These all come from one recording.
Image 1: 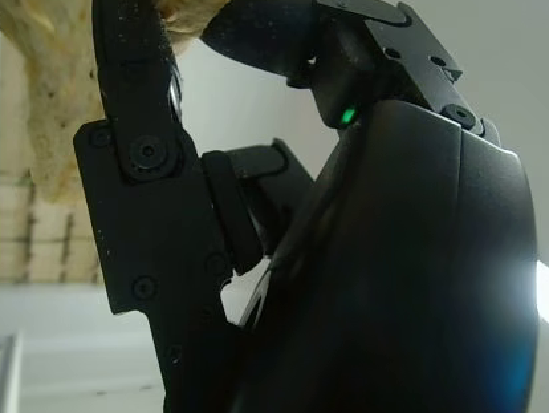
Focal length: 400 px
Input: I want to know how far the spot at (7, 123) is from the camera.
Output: 8.5 ft
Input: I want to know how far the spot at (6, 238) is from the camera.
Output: 9.9 ft
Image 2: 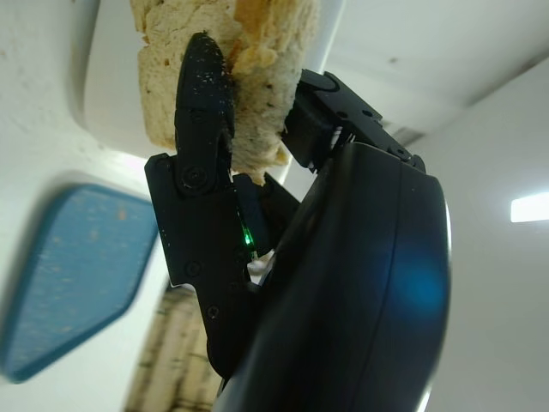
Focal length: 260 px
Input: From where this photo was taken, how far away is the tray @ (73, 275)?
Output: 0.8 ft
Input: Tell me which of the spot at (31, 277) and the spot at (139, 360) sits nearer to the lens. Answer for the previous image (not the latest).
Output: the spot at (31, 277)
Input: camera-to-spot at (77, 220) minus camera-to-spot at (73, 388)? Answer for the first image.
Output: -2.6 ft
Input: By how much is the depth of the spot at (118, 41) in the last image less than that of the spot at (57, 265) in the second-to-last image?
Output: 10.3 ft
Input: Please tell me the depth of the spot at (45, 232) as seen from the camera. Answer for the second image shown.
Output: 0.6 ft
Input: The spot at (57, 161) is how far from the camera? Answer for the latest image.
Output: 0.6 ft
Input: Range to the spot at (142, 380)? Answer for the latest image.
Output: 8.5 ft
